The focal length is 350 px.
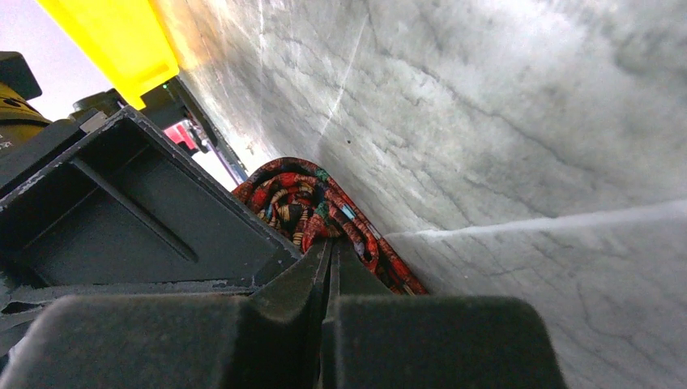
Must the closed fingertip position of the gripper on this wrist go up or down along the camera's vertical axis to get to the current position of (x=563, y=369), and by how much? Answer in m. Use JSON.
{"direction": "down", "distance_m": 0.017}

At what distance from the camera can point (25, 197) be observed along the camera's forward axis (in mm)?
103

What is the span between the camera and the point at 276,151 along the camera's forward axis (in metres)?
0.195

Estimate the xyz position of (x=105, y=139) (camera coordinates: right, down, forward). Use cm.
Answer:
(-7.9, -1.7, 11.3)

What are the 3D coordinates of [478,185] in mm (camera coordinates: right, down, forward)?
(22, -1, 59)

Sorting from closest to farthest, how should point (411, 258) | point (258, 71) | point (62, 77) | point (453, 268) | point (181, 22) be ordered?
1. point (453, 268)
2. point (411, 258)
3. point (258, 71)
4. point (181, 22)
5. point (62, 77)

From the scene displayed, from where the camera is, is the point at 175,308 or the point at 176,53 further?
the point at 176,53

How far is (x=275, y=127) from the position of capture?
0.535 ft

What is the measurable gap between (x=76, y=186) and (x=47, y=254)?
23mm

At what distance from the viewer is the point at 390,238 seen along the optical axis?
0.115 metres

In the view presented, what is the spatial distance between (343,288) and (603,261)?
53mm

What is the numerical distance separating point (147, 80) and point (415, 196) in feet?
1.155

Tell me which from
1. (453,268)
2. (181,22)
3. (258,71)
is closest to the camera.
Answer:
(453,268)

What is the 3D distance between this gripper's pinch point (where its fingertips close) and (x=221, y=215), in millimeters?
50

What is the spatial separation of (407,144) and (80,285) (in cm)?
10.6

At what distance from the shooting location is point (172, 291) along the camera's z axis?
107 millimetres

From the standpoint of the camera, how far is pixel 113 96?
0.471 meters

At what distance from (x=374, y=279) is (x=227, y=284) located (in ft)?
0.162

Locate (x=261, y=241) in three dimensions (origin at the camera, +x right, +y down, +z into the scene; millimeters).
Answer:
(-29, 16, 117)

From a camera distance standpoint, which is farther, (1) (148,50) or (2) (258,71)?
(1) (148,50)

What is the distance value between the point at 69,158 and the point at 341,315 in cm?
11.6

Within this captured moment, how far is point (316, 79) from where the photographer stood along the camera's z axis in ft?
0.298

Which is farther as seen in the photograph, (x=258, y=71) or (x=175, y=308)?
(x=258, y=71)

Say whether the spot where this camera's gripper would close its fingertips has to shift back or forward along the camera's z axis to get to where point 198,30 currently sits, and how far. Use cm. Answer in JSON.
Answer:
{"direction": "forward", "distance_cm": 3.2}

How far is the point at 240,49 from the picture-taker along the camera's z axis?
13.7cm

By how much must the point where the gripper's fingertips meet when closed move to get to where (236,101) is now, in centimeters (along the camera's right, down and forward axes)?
(-6.2, -7.3, 6.0)

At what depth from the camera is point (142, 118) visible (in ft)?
0.380
